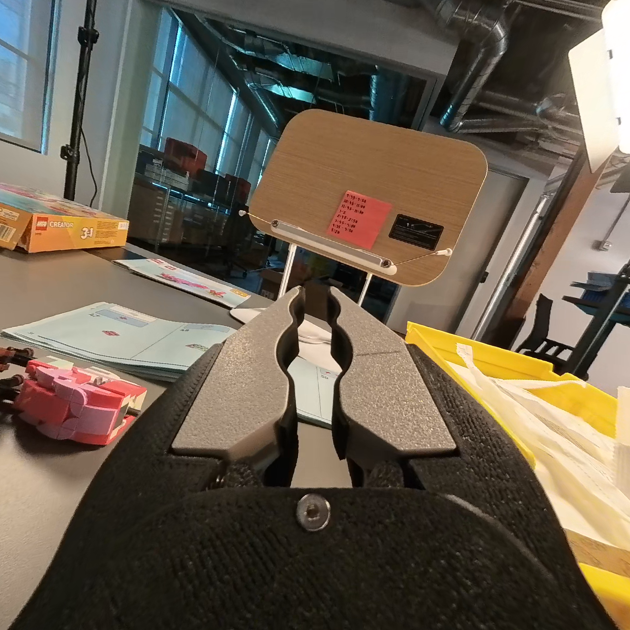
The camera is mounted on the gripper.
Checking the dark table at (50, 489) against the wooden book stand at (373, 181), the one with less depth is the dark table.
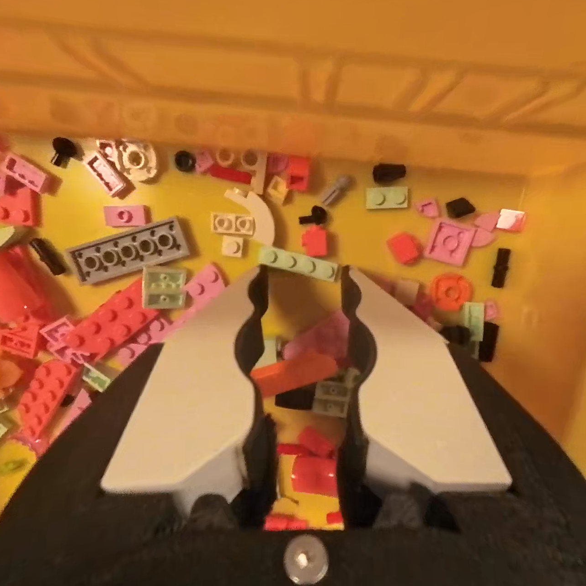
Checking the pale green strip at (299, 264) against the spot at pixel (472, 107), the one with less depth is the spot at pixel (472, 107).
